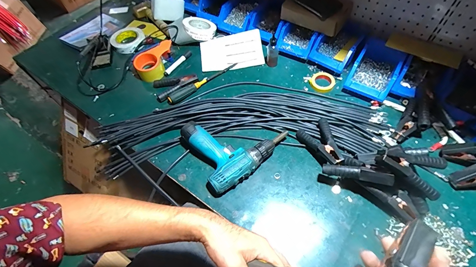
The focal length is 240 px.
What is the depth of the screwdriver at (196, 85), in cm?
76.5
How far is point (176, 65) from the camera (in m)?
0.82
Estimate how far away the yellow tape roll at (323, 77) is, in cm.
74.0
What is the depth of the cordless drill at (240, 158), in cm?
62.2
